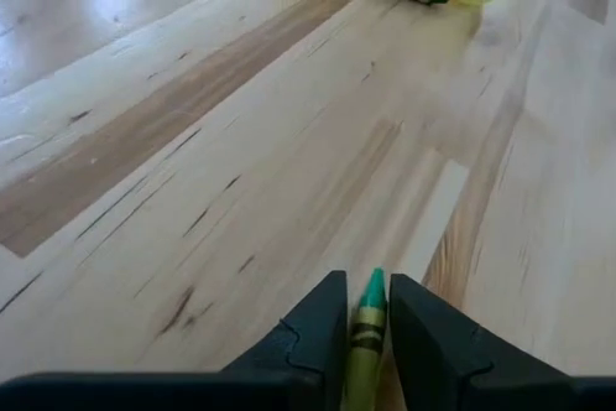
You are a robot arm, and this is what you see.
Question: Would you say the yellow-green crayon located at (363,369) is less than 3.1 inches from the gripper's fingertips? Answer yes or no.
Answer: yes

